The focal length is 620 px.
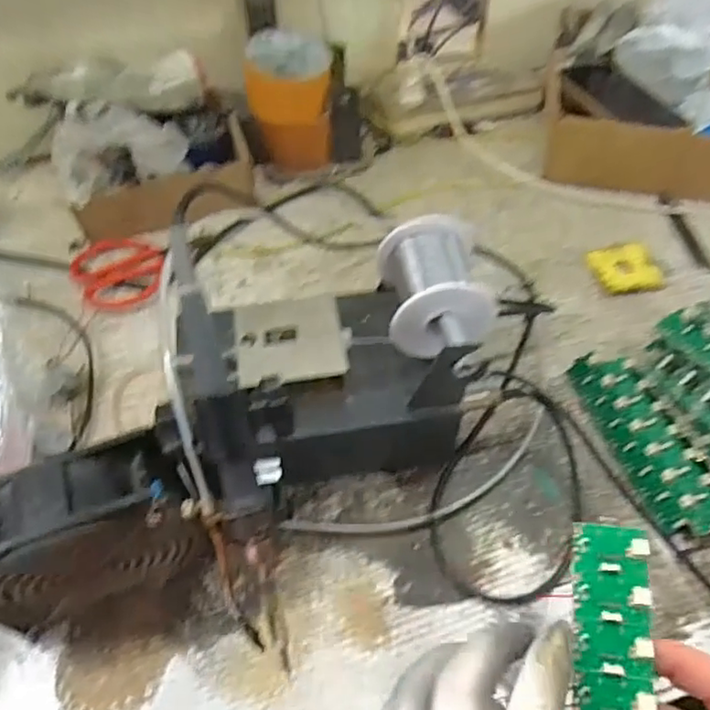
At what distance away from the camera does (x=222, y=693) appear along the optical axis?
356 millimetres

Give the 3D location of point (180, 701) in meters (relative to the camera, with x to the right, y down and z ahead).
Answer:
(-0.100, 0.199, 0.355)

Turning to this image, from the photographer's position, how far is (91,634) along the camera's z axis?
38.0 cm

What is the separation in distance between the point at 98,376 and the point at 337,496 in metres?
0.210

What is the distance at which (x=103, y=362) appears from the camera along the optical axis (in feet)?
1.594

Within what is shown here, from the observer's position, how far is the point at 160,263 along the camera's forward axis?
0.550 metres

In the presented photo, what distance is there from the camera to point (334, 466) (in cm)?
43.8

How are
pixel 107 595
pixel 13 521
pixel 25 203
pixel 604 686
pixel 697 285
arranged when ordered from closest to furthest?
pixel 604 686 < pixel 13 521 < pixel 107 595 < pixel 697 285 < pixel 25 203

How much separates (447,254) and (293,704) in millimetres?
286

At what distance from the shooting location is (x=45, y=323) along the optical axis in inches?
20.77

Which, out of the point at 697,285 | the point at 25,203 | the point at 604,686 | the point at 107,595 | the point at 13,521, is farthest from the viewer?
the point at 25,203

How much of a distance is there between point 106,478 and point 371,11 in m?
0.528

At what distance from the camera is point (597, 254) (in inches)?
21.93

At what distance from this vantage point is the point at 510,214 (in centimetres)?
58.8

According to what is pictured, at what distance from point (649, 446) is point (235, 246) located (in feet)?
1.248

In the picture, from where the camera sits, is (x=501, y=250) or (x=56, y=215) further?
(x=56, y=215)

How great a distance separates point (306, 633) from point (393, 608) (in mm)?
55

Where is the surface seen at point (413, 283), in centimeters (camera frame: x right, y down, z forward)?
(3.6, -4.5, 38.7)

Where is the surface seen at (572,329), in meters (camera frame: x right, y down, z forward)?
(0.181, -0.021, 0.513)

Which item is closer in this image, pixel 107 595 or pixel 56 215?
pixel 107 595

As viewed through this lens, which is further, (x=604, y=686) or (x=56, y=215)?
(x=56, y=215)

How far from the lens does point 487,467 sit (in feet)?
1.442

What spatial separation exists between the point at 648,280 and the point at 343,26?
1.243ft
